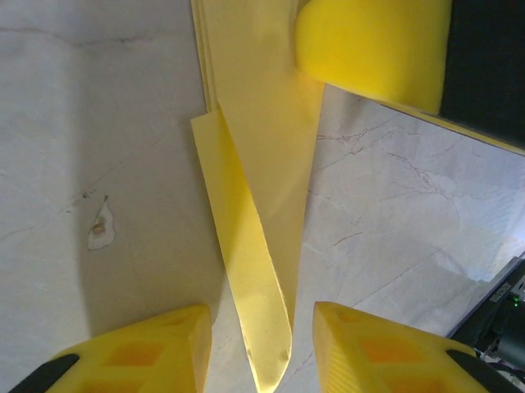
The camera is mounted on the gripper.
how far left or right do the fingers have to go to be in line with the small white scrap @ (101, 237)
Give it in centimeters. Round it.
Estimate: 3cm left.
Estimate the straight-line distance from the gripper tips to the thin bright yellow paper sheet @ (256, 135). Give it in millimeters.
52mm, roughly.
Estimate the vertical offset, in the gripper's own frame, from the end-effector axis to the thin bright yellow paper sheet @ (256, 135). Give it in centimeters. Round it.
The gripper should go 5cm up.
